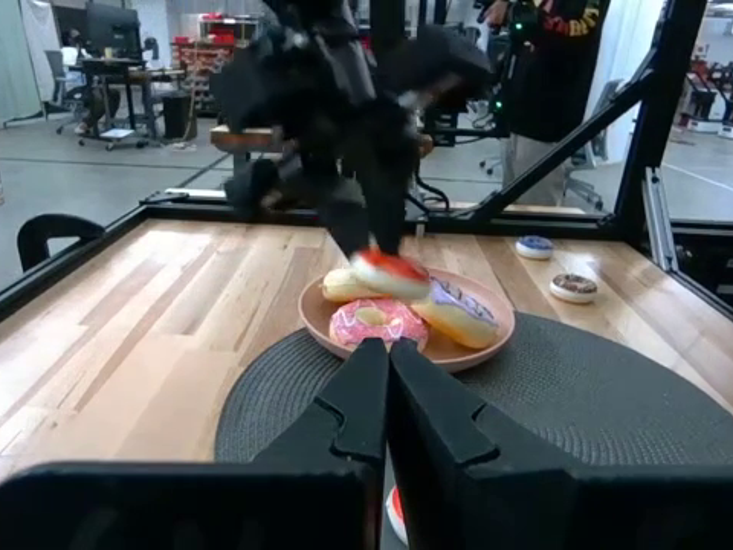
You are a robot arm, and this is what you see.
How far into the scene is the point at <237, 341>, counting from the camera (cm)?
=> 44 cm
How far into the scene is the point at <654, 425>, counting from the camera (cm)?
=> 35 cm
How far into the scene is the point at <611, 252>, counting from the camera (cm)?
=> 69 cm
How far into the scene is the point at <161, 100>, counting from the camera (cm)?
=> 449 cm
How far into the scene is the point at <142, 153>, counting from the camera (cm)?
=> 431 cm
